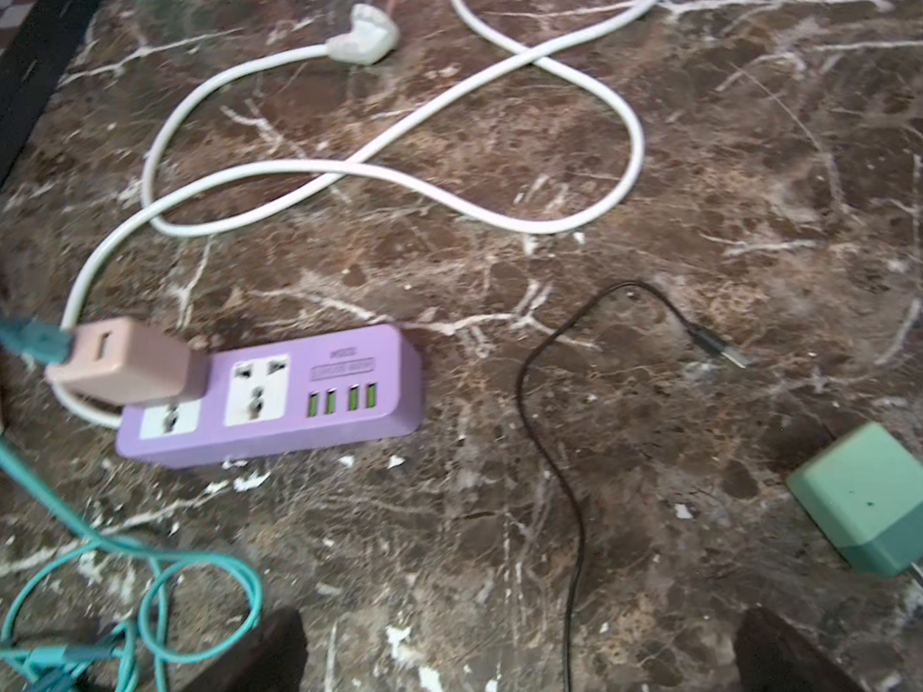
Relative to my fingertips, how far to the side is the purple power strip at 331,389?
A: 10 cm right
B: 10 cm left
B
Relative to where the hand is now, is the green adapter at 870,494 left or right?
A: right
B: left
A
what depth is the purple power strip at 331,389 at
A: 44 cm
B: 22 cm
B
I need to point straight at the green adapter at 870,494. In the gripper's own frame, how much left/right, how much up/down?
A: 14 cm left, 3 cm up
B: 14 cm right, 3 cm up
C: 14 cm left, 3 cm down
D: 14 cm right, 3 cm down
D
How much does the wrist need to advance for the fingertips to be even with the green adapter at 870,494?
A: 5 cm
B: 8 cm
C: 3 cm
B
